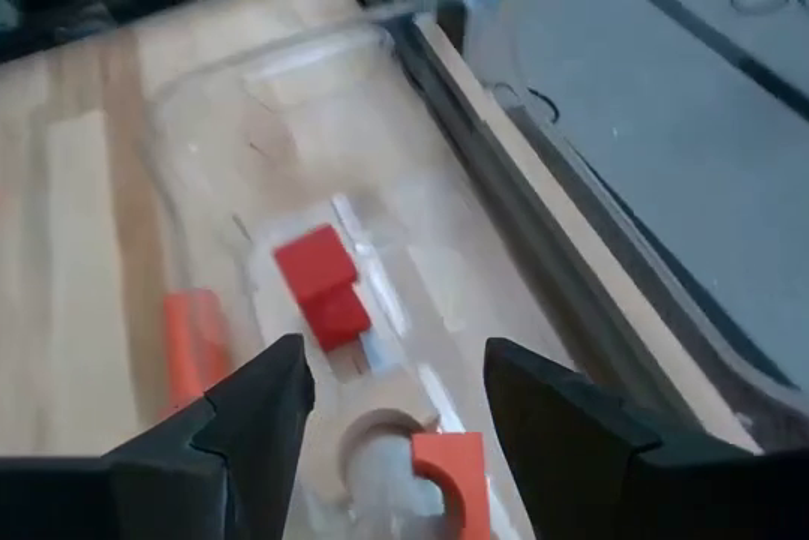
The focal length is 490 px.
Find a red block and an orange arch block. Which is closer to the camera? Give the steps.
Red block: pixel (322, 285), depth: about 20.7 cm
Orange arch block: pixel (456, 468), depth: about 18.0 cm
Comparison: 18.0 < 20.7
Closer to the camera: orange arch block
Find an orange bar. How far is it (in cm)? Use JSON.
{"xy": [192, 345], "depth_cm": 24.1}
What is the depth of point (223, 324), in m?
0.275
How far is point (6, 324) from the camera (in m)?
0.293
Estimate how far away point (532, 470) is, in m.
0.083
